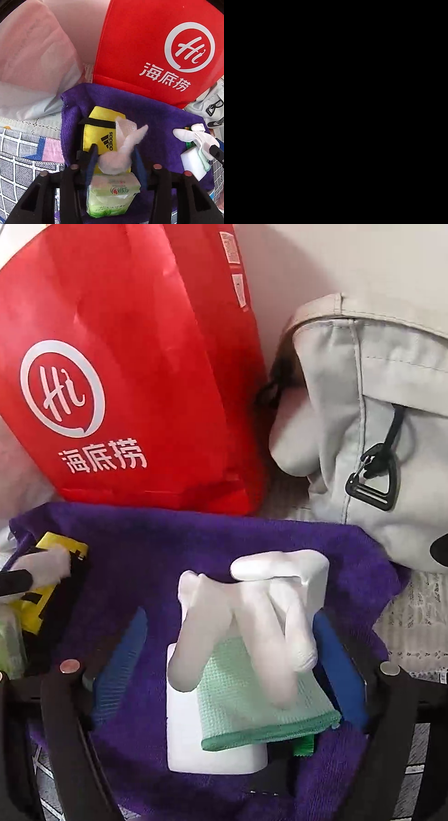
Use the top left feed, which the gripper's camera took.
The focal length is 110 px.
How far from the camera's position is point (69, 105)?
0.426 feet

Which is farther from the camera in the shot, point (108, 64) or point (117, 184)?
point (108, 64)

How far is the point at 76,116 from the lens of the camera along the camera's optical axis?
0.448ft

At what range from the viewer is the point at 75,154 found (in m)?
0.11

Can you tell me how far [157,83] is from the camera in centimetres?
15.8

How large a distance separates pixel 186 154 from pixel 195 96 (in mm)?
124

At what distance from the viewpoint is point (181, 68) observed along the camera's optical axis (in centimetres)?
12.3

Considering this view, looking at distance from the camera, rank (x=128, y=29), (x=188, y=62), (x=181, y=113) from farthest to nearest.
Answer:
1. (x=181, y=113)
2. (x=188, y=62)
3. (x=128, y=29)

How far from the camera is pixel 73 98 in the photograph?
0.434 ft

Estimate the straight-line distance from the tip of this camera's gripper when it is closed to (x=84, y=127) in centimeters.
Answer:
4.8

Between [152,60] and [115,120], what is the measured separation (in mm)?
99

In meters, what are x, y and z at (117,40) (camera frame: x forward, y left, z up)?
(0.105, -0.006, 0.085)

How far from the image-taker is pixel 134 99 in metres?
0.18

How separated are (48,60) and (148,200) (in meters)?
0.24

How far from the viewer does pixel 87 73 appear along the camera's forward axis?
0.706 ft

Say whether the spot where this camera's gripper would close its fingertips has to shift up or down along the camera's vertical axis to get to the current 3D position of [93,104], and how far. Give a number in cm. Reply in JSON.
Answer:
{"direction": "up", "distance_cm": 5.6}

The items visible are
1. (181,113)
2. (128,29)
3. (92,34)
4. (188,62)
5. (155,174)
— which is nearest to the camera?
(155,174)

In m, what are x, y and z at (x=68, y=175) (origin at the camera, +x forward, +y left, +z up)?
(0.064, 0.033, -0.046)

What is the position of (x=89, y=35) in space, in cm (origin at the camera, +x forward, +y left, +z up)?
(16.6, 4.5, 15.0)

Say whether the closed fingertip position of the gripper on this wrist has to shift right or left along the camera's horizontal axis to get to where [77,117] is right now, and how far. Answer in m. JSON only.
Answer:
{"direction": "left", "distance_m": 0.051}

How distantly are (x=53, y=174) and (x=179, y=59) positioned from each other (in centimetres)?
19.4

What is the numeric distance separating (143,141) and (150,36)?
0.16 m

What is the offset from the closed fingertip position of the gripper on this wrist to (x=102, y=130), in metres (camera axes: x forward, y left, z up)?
(0.014, 0.018, 0.019)

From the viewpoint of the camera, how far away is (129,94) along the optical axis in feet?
0.58

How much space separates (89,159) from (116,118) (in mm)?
80

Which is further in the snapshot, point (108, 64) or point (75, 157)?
point (108, 64)

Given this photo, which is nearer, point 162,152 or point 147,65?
point 147,65
